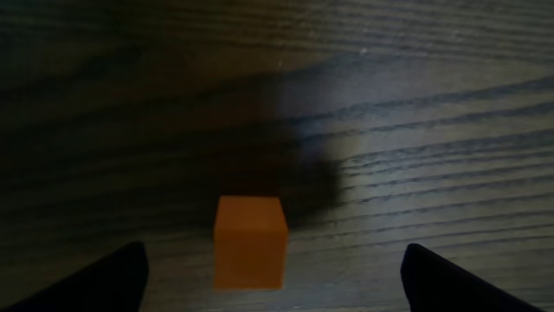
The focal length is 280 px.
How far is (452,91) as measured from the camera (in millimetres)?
117

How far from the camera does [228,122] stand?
111mm

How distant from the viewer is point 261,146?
0.377 ft

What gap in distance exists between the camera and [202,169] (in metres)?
0.12

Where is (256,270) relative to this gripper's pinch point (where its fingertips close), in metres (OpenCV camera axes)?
(-0.005, 0.005, 0.003)

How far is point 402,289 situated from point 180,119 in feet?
0.45

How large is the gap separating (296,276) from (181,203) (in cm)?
6.4

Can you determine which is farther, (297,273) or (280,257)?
(297,273)

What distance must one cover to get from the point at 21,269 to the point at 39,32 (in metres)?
0.10

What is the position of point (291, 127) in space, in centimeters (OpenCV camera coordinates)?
(0.8, -1.2, 11.4)

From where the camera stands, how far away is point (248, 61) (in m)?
0.11

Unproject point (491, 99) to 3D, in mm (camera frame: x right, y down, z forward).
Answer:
(95, -25, 119)

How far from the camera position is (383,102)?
4.54 inches

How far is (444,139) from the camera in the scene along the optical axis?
0.401ft

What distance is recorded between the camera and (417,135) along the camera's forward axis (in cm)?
12.1

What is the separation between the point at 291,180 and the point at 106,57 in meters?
0.09

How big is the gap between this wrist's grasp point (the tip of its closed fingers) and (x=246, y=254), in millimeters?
9

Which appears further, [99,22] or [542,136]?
[542,136]

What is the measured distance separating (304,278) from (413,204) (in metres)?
0.06

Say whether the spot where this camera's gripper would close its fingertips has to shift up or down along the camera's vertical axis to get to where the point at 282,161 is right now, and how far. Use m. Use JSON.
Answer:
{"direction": "up", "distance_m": 0.034}

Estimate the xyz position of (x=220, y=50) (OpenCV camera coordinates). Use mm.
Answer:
(-19, -39, 104)

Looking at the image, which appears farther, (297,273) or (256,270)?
(297,273)

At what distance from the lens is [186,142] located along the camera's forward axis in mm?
111

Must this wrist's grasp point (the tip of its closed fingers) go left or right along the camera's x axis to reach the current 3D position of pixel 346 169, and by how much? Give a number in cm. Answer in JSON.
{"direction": "right", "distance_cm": 3.3}

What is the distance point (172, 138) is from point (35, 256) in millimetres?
79
